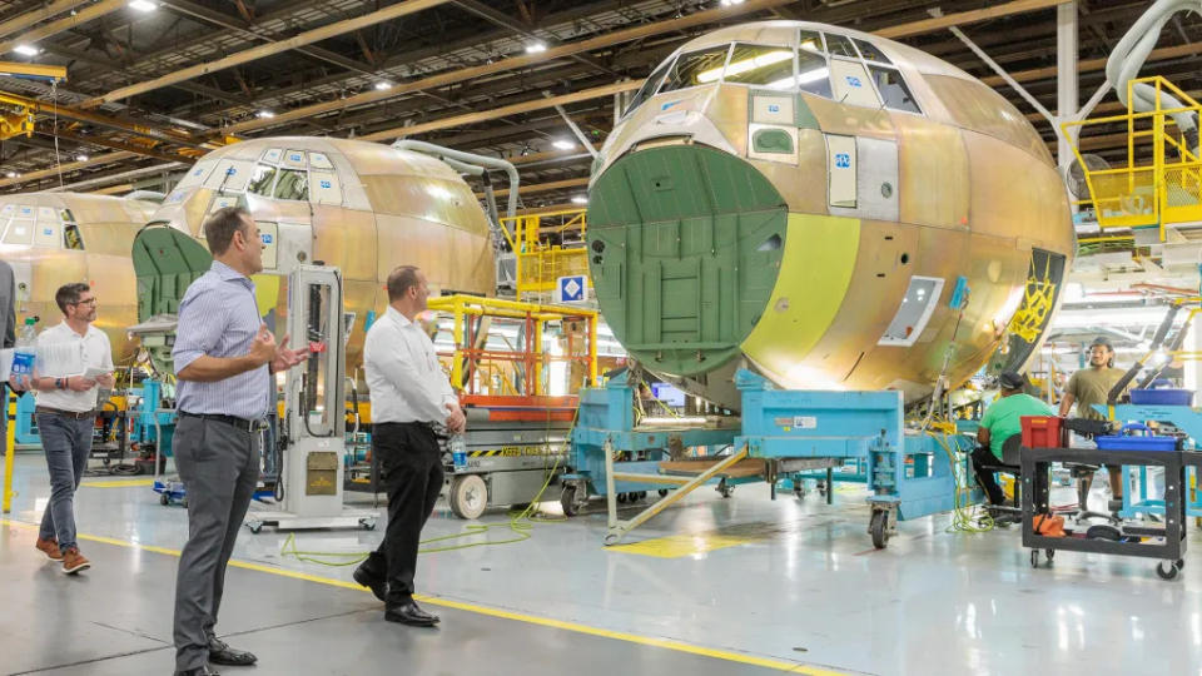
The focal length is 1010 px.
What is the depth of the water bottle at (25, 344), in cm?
615.6
